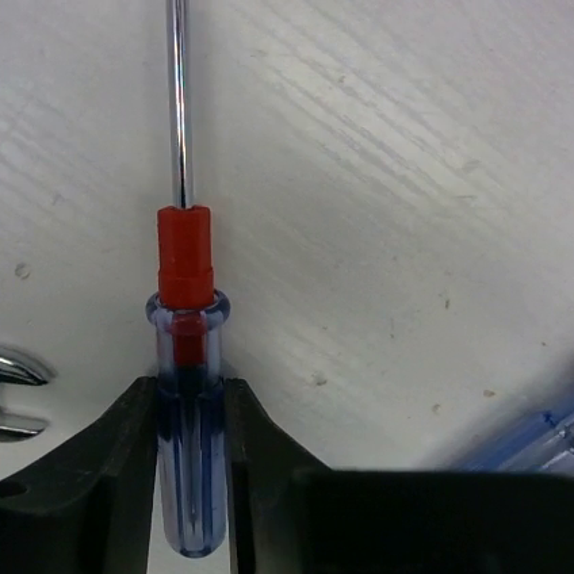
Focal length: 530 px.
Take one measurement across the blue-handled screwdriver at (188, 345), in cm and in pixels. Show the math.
Real size ~ 13.0 cm
Endpoints: (188, 81), (188, 557)
Apparent size = 557 - 81 = 476 px
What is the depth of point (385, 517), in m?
0.033
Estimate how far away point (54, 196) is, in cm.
12.8
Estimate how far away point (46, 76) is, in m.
0.117
